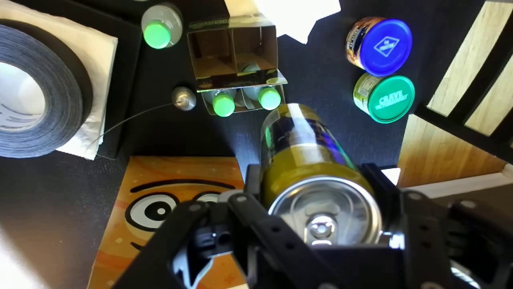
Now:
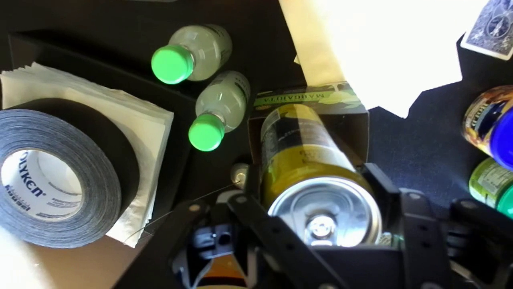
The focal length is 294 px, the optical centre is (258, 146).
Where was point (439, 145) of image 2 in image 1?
[331, 65]
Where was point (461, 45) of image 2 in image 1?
out of view
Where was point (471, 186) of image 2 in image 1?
[354, 96]
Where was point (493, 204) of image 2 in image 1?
[366, 105]
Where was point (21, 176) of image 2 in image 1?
out of view
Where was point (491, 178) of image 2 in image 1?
[365, 87]
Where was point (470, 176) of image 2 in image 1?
[353, 89]
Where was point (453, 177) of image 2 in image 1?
[342, 91]
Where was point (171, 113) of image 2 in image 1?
[116, 38]
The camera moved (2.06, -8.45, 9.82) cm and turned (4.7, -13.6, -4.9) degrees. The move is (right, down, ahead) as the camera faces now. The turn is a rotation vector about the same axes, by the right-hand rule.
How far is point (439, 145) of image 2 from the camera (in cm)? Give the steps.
In image 1: (331, 65)
Lens distortion: small
With the camera's turn undone = (331, 65) rotated by (-4.7, 13.6, 4.9) degrees = (415, 94)
Shift in y = 94 - 145 = -51 px
Pixels from centre = 94 - 146 = -52 px
Depth = (focal length · move down - pixels from centre · move ahead) / shift = (294 · (-8.45) - (-52) · 9.82) / (-51) = (-2484.3 - (-510.64)) / (-51) = -1973.66 / (-51) = 38.7 cm
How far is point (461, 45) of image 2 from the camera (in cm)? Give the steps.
In image 1: out of view, so can't triangulate
Depth by eye ≈ 34.3 cm
